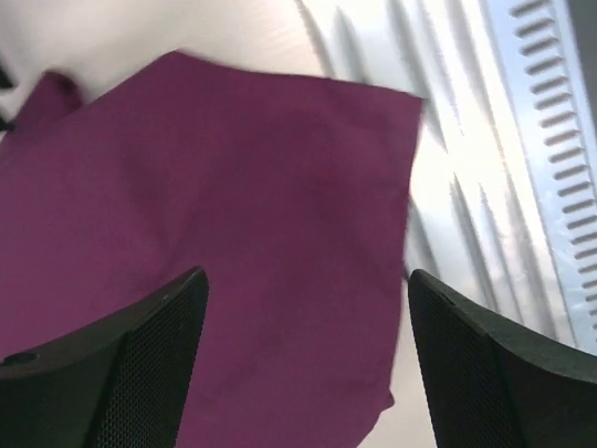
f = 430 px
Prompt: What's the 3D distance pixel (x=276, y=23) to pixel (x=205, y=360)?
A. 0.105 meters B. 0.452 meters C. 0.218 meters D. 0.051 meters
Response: C

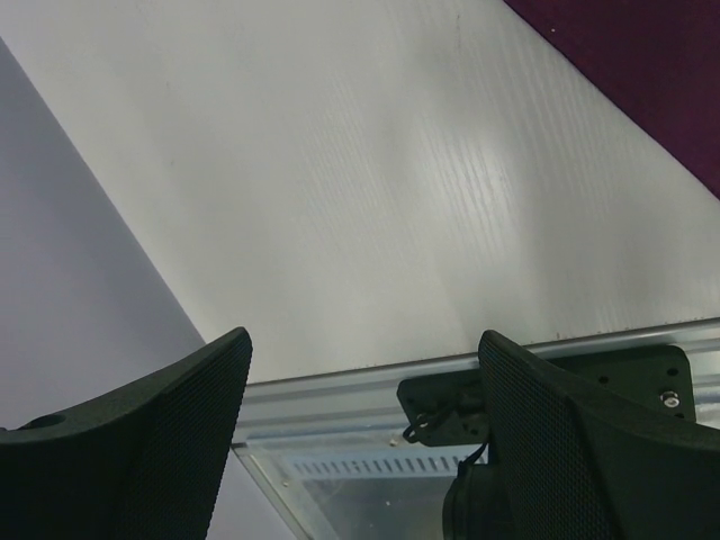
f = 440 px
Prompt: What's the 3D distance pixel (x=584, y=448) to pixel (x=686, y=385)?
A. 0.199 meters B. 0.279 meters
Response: B

